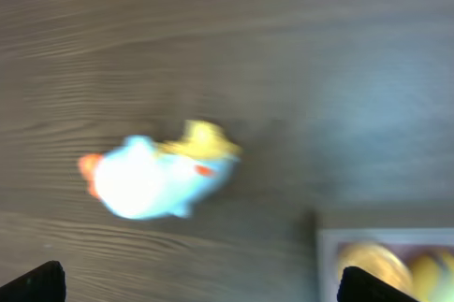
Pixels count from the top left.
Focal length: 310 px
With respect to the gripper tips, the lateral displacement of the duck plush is 5 cm to the left.
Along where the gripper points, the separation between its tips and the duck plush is 17 cm.
